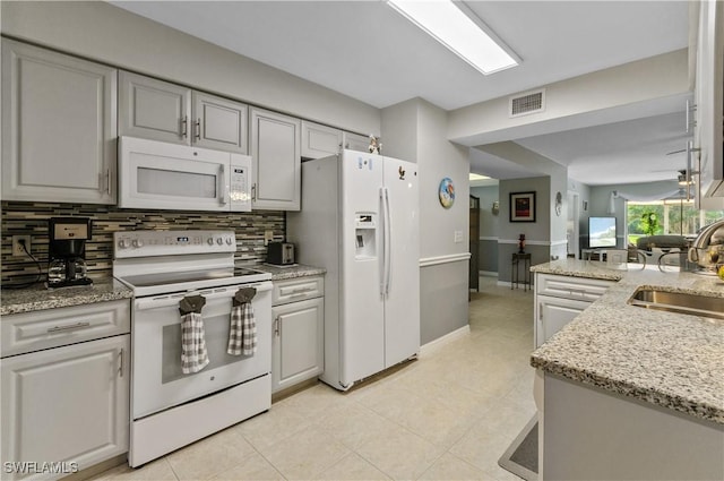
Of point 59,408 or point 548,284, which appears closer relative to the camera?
point 59,408

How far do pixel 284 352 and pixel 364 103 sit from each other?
2393 millimetres

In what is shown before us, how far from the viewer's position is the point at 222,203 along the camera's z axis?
92.0 inches

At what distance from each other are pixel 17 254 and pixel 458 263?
3539mm

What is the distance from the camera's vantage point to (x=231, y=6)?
1.92 metres

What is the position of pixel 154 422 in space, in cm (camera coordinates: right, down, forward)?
(-110, 96, 178)

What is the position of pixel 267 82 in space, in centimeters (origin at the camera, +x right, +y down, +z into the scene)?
(-73, -122, 259)

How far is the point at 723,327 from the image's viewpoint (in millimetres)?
1201

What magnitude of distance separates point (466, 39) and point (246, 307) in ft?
7.34

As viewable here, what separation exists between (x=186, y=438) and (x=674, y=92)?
3813 millimetres

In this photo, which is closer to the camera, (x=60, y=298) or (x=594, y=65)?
(x=60, y=298)

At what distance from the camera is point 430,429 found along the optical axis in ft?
6.78

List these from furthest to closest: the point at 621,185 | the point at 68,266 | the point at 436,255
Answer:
the point at 621,185
the point at 436,255
the point at 68,266

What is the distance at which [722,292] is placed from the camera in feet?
5.69

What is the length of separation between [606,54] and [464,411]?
8.77ft

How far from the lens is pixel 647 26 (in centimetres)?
206

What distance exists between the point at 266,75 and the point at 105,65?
1015 mm

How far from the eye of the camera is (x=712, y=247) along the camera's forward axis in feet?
6.63

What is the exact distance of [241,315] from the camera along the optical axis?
6.83ft

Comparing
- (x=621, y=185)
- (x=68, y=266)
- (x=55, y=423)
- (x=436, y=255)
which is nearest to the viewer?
(x=55, y=423)

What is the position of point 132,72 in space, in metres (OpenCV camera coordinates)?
(-1.37, -1.00, 2.02)

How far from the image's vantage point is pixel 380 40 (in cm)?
223
